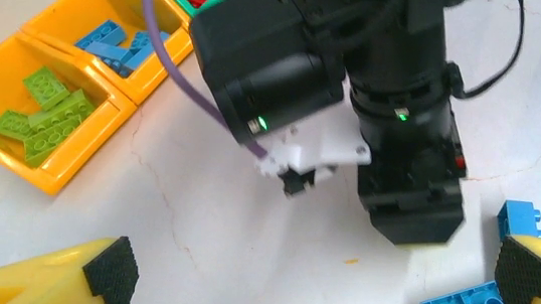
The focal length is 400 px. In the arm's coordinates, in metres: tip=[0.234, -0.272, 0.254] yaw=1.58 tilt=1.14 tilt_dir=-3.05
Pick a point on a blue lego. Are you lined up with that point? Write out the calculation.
Blue lego: at (519, 216)
Where the gripper would land, going straight down: below the image
Gap right in the image ≈ 0.121 m
Gap up in the image ≈ 0.092 m
Image right, in the arm's axes = (cos(yaw), sin(yaw)) = (cos(1.58), sin(1.58)) = (-0.009, 1.000)
Image up, in the arm's axes = (-sin(yaw), cos(yaw)) = (-1.000, -0.009)
Move = gap right × image right + gap up × image up = 0.121 × (-0.009, 1.000) + 0.092 × (-1.000, -0.009) = (-0.093, 0.120) m
Target = tip + move = (0.234, -0.272) + (-0.093, 0.120) = (0.141, -0.152) m
Length of the move = √((-0.093)² + 0.120²) = 0.152 m
Lined up (within 0.02 m)? 0.152 ≥ 0.02, so no
